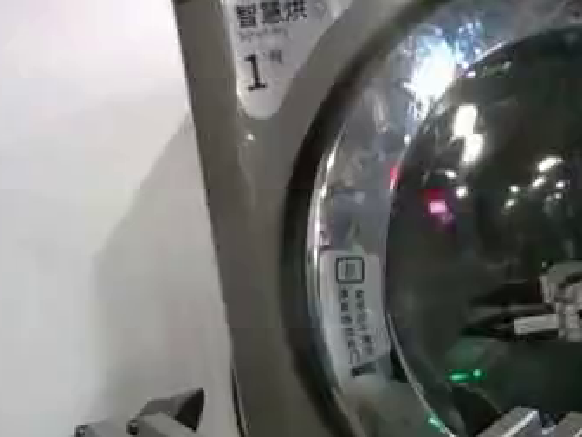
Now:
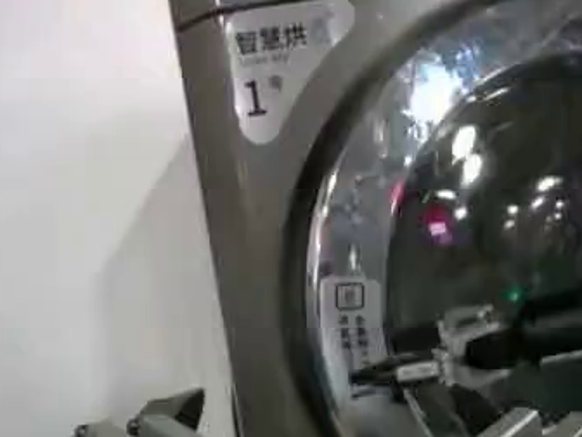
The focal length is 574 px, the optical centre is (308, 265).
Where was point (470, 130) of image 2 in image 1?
[470, 108]
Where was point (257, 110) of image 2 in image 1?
[257, 84]
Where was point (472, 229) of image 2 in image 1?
[472, 209]
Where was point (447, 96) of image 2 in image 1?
[448, 70]
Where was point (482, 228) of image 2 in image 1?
[482, 207]
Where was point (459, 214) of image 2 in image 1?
[460, 193]
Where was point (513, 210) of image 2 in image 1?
[514, 190]
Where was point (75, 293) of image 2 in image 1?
[75, 274]
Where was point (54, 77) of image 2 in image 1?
[53, 55]
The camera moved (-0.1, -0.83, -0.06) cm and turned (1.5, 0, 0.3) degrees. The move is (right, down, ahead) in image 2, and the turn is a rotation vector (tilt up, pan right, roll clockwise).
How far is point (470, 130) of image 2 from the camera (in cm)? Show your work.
In image 1: (470, 108)
Lens distortion: small
Without the rotation = (470, 108) rotated by (-1.5, 0, -0.3) degrees = (468, 123)
Parallax in y = 123 - 130 = -7 px, too small to triangulate
Depth ≈ 54.6 cm
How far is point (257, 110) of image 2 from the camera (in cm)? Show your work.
In image 1: (257, 84)
Lens distortion: small
Without the rotation = (257, 84) rotated by (-1.5, 0, -0.3) degrees = (256, 101)
Parallax in y = 101 - 110 = -9 px, too small to triangulate
Depth ≈ 53.3 cm
